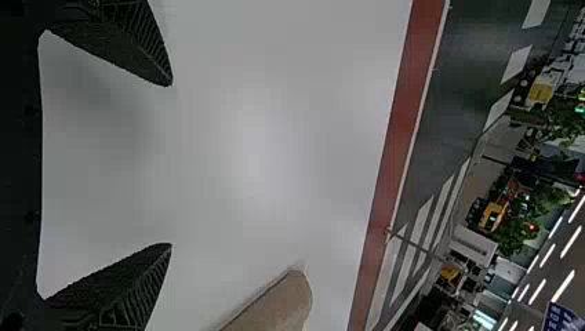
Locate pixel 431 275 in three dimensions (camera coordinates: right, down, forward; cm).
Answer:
(338.9, 271.8, 726.9)

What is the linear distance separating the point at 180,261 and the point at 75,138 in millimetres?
144

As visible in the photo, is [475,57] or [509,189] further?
[509,189]

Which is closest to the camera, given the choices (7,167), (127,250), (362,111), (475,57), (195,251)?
(7,167)

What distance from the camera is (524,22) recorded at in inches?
193.40

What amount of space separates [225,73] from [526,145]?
396.49 inches

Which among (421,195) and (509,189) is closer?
(421,195)

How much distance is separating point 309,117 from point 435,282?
8.921 meters

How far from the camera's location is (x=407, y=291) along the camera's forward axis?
19.366ft

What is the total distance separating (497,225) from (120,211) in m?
9.426

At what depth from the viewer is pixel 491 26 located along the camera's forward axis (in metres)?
3.633

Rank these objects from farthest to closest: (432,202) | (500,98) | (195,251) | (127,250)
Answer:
(500,98) > (432,202) > (195,251) > (127,250)

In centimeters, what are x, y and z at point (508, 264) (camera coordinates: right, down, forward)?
(701.5, 325.3, 961.8)

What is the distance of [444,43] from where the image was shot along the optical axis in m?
2.730

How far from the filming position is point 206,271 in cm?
30.3

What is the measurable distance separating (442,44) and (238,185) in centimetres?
300.9

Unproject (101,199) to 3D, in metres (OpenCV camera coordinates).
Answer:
(-0.129, 0.024, 0.200)

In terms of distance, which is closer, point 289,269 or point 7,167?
point 7,167

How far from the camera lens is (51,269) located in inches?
7.61

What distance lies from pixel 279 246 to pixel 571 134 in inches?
351.79

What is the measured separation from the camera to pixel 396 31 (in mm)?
400

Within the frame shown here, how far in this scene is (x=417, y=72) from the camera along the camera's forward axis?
253.9 centimetres

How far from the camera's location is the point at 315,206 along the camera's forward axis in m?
0.415
